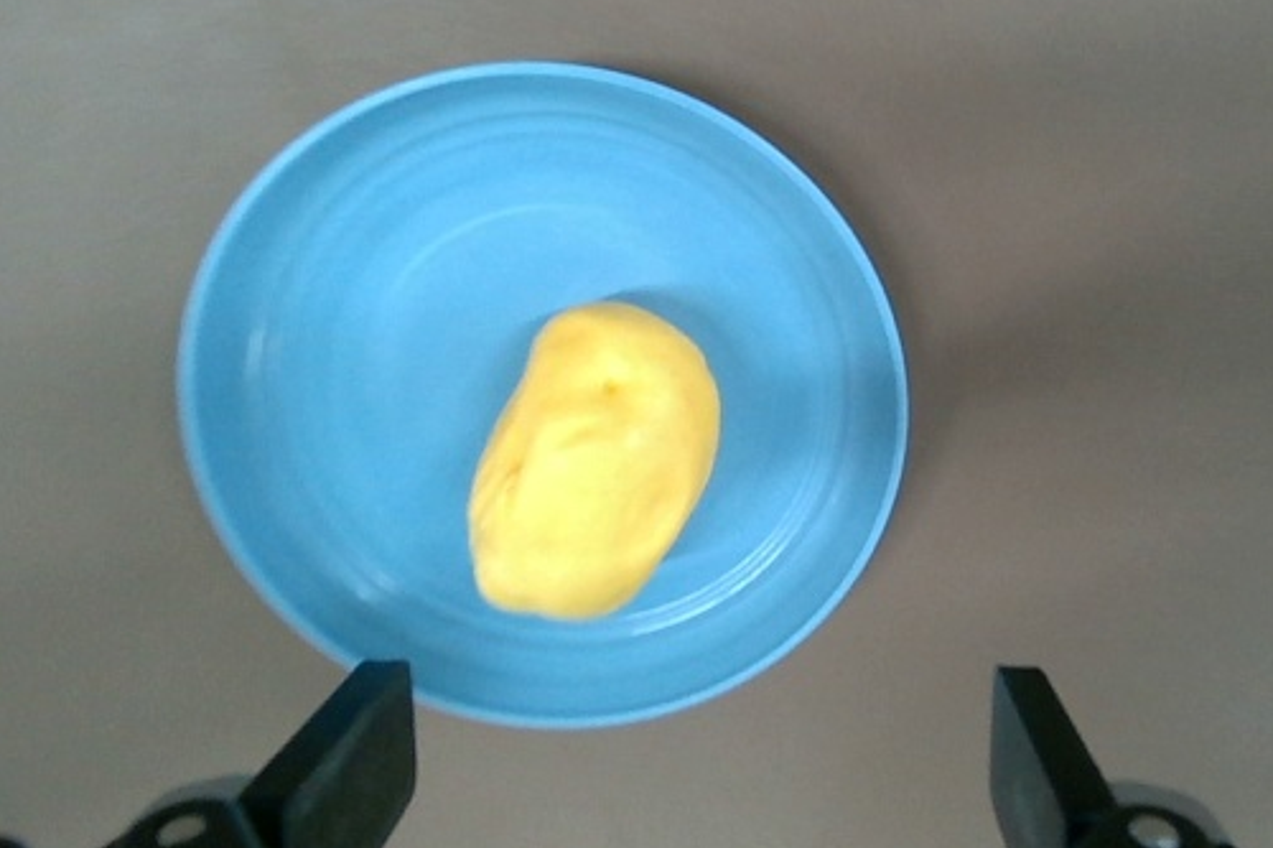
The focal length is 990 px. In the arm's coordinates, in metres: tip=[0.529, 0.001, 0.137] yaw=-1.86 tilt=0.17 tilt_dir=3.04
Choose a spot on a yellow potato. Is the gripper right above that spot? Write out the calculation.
Yellow potato: pixel (599, 459)
Going straight down, the gripper lands at: (720, 435)
Offset right in the image ≈ -0.030 m
Offset up in the image ≈ 0.003 m
Image right, in the arm's axes = (cos(yaw), sin(yaw)) = (cos(-1.86), sin(-1.86)) = (-0.285, -0.958)
Image up, in the arm's axes = (-sin(yaw), cos(yaw)) = (0.958, -0.285)
Move = offset right * image right + offset up * image up = -0.030 * (-0.285, -0.958) + 0.003 * (0.958, -0.285) = (0.011, 0.028) m
New position = tip + move = (0.529, 0.001) + (0.011, 0.028) = (0.540, 0.029) m
Distance to move = sqrt(0.011^2 + 0.028^2) = 0.030 m
Lined up (within 0.02 m)? 0.030 >= 0.02, so no
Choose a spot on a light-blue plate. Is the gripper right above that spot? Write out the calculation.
Light-blue plate: pixel (378, 281)
Going straight down, the gripper lands at: (720, 435)
Offset right in the image ≈ -0.096 m
Offset up in the image ≈ 0.039 m
Image right, in the arm's axes = (cos(yaw), sin(yaw)) = (cos(-1.86), sin(-1.86)) = (-0.285, -0.958)
Image up, in the arm's axes = (-sin(yaw), cos(yaw)) = (0.958, -0.285)
Move = offset right * image right + offset up * image up = -0.096 * (-0.285, -0.958) + 0.039 * (0.958, -0.285) = (0.065, 0.081) m
New position = tip + move = (0.529, 0.001) + (0.065, 0.081) = (0.594, 0.082) m
Distance to move = sqrt(0.065^2 + 0.081^2) = 0.104 m
Lined up (within 0.02 m)? 0.104 >= 0.02, so no
